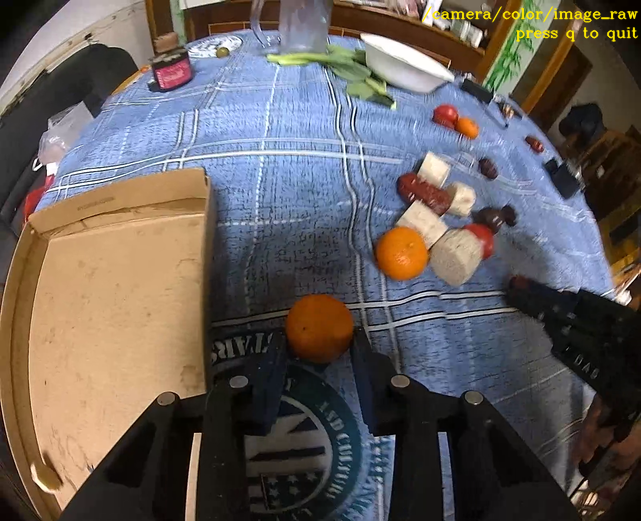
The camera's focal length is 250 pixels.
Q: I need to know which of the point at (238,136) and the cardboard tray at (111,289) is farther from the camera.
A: point at (238,136)
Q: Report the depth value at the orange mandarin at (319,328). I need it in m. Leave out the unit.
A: 0.109
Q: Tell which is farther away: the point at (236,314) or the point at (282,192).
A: point at (282,192)
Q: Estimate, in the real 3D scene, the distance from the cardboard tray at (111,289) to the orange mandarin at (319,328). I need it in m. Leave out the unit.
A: 0.144
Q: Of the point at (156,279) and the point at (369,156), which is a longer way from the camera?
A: point at (369,156)
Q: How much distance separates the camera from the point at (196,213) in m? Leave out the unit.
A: 0.154
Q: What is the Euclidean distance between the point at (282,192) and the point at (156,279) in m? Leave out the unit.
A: 0.107
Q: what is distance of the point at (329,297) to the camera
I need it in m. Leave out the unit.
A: 0.122
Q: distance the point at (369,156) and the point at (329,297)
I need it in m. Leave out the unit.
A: 0.143
